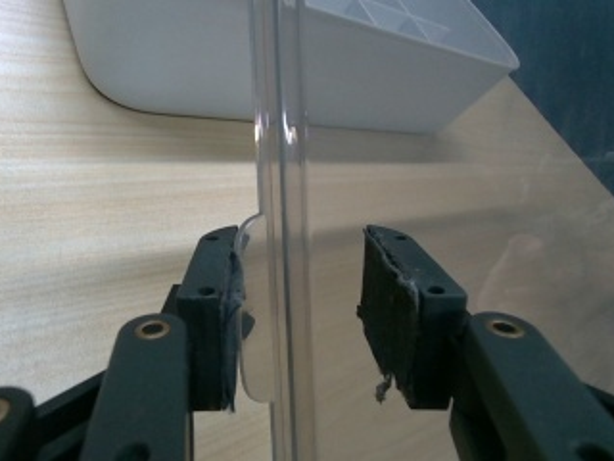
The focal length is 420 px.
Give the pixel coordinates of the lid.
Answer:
(478,193)

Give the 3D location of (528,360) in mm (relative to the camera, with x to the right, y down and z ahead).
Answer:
(32, 19, 64)

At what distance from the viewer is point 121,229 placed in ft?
0.54

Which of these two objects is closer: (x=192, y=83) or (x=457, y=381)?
(x=457, y=381)

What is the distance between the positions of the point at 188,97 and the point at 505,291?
7.31 inches

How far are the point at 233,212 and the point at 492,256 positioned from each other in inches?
5.12

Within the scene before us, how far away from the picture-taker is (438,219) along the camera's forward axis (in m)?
0.20

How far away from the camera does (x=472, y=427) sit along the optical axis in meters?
0.07

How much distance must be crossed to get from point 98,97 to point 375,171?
139 mm

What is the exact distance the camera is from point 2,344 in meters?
0.12

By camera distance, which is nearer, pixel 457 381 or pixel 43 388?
pixel 457 381

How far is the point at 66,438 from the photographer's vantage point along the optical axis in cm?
5.8

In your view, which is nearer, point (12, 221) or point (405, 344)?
point (405, 344)

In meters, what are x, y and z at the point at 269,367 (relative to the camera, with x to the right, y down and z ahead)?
(-0.009, 0.031, 0.094)

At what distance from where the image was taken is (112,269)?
0.15 metres

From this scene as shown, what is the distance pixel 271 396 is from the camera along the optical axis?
0.312ft

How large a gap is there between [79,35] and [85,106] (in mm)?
34

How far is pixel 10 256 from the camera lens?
136 mm
